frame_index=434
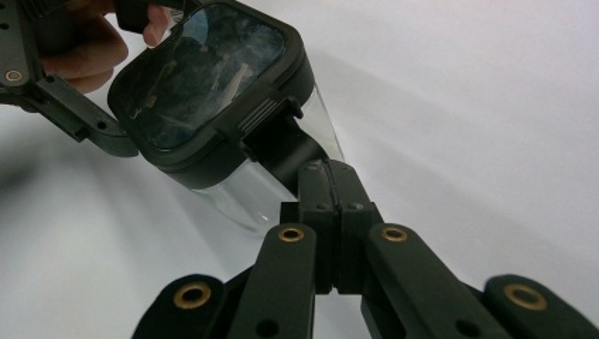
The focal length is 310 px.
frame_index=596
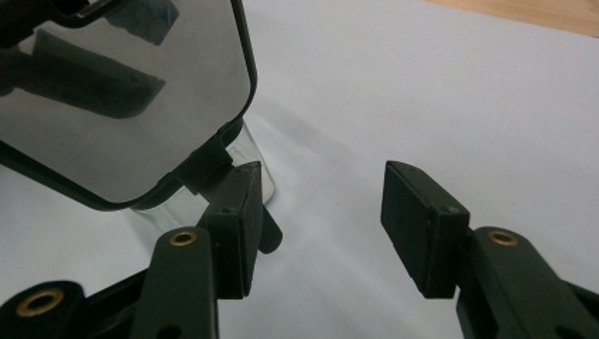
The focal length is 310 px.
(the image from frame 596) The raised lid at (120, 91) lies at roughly 3.1 inches from the camera.
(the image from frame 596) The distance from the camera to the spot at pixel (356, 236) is 7.2 inches.
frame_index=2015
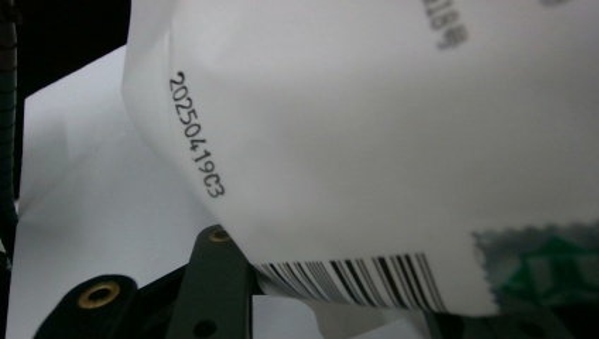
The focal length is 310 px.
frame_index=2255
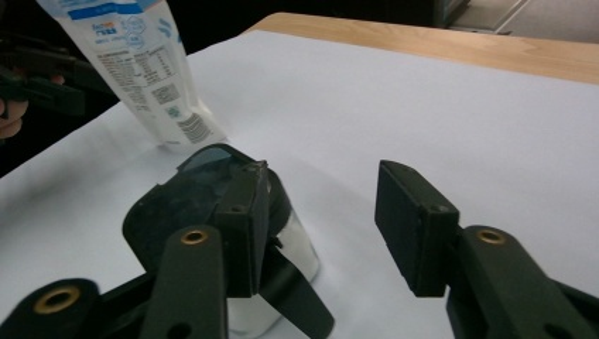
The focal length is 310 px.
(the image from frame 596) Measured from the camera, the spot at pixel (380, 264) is 6.7 inches away.
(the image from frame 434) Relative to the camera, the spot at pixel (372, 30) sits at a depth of 9.3 inches.
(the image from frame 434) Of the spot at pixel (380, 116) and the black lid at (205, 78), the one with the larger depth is the spot at pixel (380, 116).
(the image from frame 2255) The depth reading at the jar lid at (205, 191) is 6.4 inches.
